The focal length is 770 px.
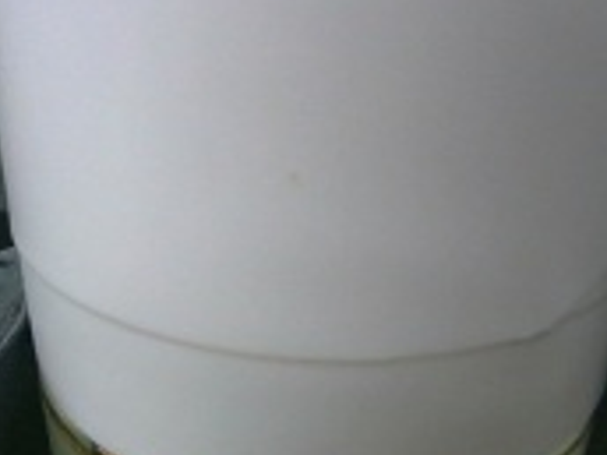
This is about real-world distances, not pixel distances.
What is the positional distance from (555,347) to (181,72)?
0.114ft

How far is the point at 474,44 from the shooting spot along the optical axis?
45mm

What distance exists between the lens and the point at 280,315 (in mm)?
52

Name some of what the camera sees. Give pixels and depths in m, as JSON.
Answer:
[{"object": "jar", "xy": [326, 255], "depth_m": 0.050}]

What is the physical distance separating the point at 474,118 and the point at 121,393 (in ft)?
0.113

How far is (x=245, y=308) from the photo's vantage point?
0.052 m

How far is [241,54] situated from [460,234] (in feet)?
0.060

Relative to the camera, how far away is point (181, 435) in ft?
0.194

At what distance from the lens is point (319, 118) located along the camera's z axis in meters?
0.046

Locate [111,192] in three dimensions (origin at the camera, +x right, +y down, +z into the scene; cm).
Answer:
(-1.3, -0.2, 5.2)

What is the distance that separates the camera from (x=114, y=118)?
0.050 m

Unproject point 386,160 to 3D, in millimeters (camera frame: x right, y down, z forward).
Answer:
(5, -4, 48)

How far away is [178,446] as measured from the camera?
0.196 ft

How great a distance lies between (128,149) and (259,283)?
0.012 meters

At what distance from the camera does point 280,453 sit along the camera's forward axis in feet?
0.189
